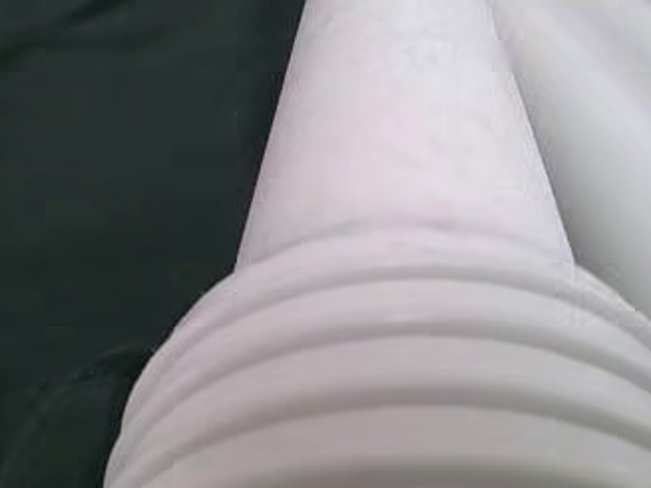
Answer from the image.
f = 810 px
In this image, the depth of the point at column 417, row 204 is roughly 3.2 inches.
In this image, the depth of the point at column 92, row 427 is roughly 2.7 inches.
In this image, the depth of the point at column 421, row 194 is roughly 3.2 inches.
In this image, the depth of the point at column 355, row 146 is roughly 3.6 inches.
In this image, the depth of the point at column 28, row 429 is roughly 2.6 inches.
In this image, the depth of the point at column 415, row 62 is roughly 4.2 inches.
